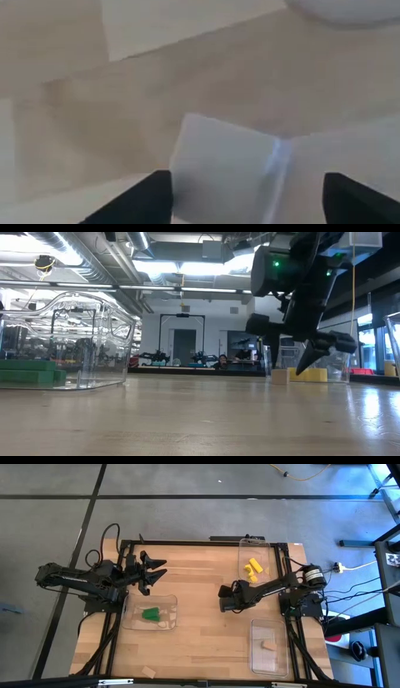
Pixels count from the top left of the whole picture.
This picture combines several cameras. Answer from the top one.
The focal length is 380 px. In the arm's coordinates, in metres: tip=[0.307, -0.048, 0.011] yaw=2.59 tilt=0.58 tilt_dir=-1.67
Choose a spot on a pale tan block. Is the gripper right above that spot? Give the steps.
Pale tan block: pixel (222, 192)
Where the gripper would land: (251, 181)
Gap right in the image ~ -0.006 m
Gap up in the image ~ -0.003 m
Image right, in the arm's axes = (cos(yaw), sin(yaw)) = (cos(2.59), sin(2.59)) = (-0.852, 0.524)
Image up, in the arm's axes = (-sin(yaw), cos(yaw)) = (-0.524, -0.852)
Move = gap right * image right + gap up * image up = -0.006 * (-0.852, 0.524) + (-0.003) * (-0.524, -0.852) = (0.007, -0.001) m
Target = tip + move = (0.307, -0.048) + (0.007, -0.001) = (0.314, -0.049) m
Length of the move = sqrt(0.007**2 + (-0.001)**2) = 0.007 m
Lined up (within 0.02 m)? 0.007 < 0.02, so yes
